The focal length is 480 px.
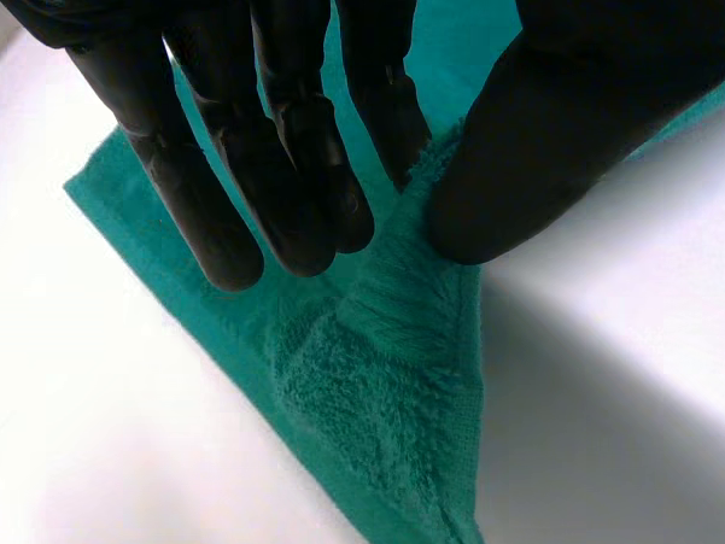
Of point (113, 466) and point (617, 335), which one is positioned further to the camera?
point (113, 466)

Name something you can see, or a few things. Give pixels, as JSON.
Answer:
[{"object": "green towel", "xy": [391, 351]}]

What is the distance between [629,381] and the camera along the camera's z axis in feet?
0.622

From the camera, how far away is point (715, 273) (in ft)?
0.622

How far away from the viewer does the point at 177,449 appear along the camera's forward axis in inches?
10.49

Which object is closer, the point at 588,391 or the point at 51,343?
the point at 588,391

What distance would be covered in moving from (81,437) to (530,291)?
280 mm

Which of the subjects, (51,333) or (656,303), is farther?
(51,333)

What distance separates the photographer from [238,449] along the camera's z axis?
10.06 inches

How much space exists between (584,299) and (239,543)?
20.5 centimetres

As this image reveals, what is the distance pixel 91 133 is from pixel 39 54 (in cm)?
25.1

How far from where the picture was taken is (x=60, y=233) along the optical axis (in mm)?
358

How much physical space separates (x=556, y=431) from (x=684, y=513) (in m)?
0.049

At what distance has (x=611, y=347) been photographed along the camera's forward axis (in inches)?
7.68

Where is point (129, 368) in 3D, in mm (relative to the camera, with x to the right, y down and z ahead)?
(-146, 61, 293)

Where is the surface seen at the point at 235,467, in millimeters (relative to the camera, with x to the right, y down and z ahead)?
(-69, 106, 252)

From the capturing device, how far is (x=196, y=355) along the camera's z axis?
281mm

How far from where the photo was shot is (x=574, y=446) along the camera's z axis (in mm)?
190
